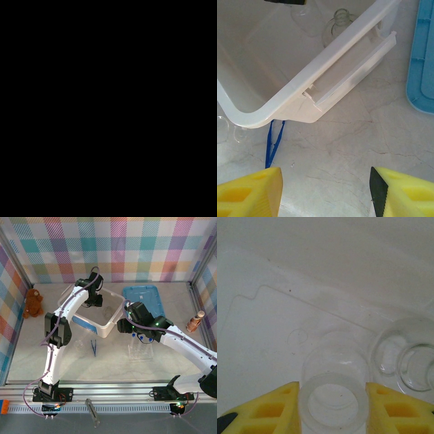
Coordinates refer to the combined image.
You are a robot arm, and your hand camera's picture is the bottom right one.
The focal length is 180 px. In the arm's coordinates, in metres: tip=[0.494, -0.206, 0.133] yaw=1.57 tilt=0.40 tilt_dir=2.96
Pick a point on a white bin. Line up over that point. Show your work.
White bin: at (245, 334)
Spot straight below the gripper: (333, 393)
Gap right in the picture ≈ -0.085 m
Gap up in the picture ≈ 0.021 m
Picture right, in the arm's axes = (cos(yaw), sin(yaw)) = (cos(1.57), sin(1.57)) = (0.001, 1.000)
Picture up, in the arm's axes = (-sin(yaw), cos(yaw)) = (-1.000, 0.001)
Move = gap right * picture right + gap up * picture up = -0.085 * (0.001, 1.000) + 0.021 * (-1.000, 0.001) = (-0.021, -0.085) m
Target = tip + move = (0.494, -0.206) + (-0.021, -0.085) = (0.473, -0.291) m
Distance to move = sqrt((-0.021)^2 + (-0.085)^2) = 0.088 m
Already lined up (within 0.02 m)? 0.088 >= 0.02, so no
